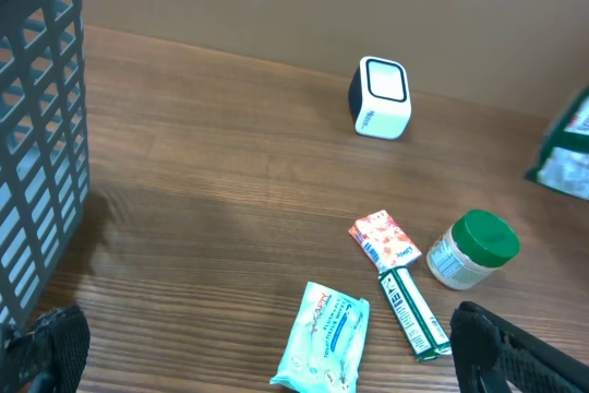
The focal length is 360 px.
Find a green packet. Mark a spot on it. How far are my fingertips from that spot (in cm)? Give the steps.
Where the fingertips would meet: at (268, 323), depth ≈ 9.5 cm
Green packet: at (429, 342), depth ≈ 35.3 cm
Ahead = object depth − fingertip depth = 35.3 − 9.5 = 25.8 cm
Right of the fingertips ≈ 15.8 cm
Down from the fingertips ≈ 11.1 cm
Straight-line distance = √(ahead² + right² + down²) = √(25.8² + 15.8² + 11.1²) = 32.2 cm
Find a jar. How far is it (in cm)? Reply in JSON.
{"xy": [478, 245], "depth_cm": 37.5}
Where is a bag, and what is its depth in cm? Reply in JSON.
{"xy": [317, 369], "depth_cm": 30.7}
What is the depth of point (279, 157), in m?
0.526
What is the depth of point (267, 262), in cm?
40.4
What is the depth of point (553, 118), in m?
0.815
